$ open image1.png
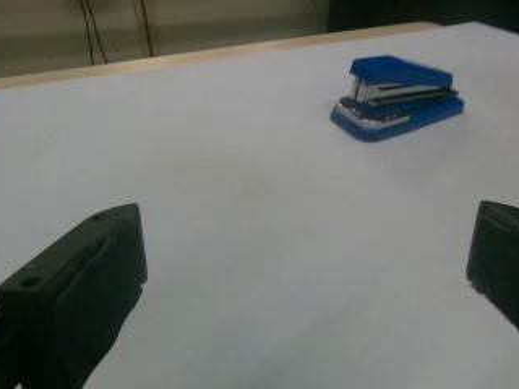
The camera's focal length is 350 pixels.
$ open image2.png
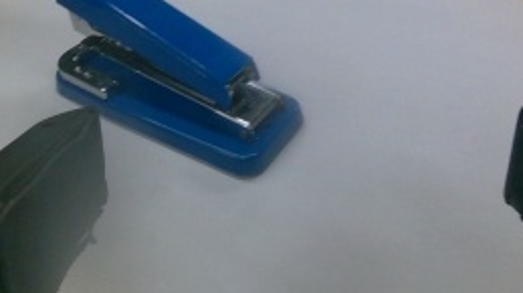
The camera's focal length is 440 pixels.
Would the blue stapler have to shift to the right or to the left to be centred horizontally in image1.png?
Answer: left
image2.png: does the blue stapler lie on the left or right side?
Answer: left
